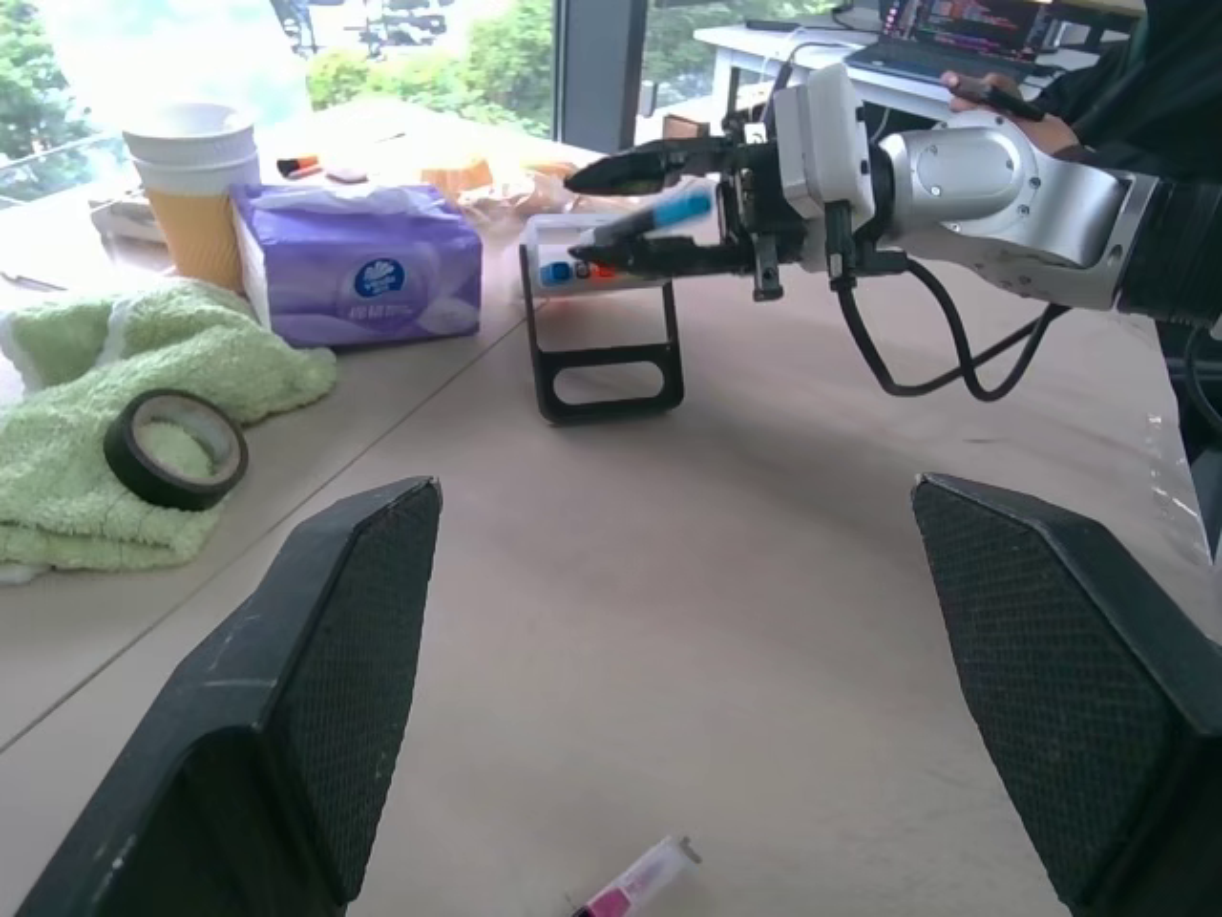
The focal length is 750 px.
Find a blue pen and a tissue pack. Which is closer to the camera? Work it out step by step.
Blue pen: at (659, 211), depth ≈ 33.6 cm
Tissue pack: at (356, 264), depth ≈ 38.0 cm
Compare the depths: 33.6 < 38.0
Closer to the camera: blue pen
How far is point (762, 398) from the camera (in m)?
0.416
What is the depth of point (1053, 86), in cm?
95.0
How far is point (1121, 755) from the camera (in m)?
0.062
